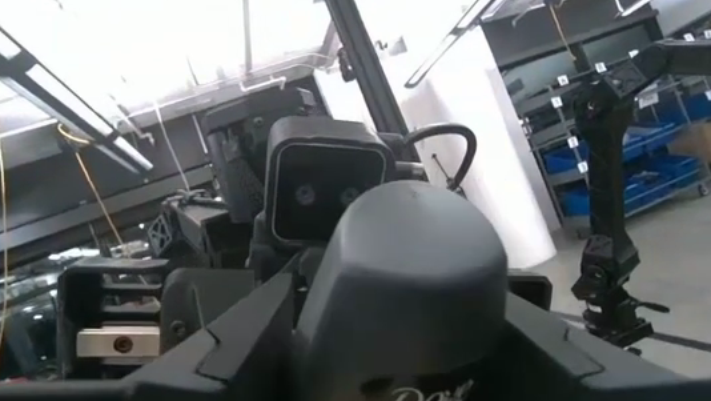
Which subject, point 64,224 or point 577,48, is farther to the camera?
point 577,48

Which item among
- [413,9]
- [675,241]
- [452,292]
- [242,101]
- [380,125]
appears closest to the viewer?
[452,292]

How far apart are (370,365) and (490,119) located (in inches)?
185.59

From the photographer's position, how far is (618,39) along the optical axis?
5.445m

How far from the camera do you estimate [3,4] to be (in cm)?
250.2

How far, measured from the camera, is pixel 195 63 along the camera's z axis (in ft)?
12.646

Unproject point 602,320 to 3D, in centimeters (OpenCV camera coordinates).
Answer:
(40.4, 19.7, 71.6)

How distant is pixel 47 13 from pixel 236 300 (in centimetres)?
344.1

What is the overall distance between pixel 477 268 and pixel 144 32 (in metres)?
3.755

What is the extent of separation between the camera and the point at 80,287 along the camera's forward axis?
0.145m

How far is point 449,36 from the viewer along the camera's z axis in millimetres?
4432

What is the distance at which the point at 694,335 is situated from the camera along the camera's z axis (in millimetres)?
2367

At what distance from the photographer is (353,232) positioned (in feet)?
0.221

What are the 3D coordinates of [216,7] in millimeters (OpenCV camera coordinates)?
(-1070, -1479, 3288)

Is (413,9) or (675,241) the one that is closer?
(675,241)

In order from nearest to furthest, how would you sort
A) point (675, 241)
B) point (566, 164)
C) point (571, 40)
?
1. point (675, 241)
2. point (566, 164)
3. point (571, 40)

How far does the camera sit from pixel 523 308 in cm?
8.4

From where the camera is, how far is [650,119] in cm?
504.5

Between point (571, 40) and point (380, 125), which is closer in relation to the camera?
point (380, 125)

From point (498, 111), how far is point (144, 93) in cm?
347.6

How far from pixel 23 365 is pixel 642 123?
22.768 ft

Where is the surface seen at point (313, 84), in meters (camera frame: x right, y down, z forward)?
(-0.456, -1.237, 4.639)

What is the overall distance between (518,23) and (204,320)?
5970 millimetres
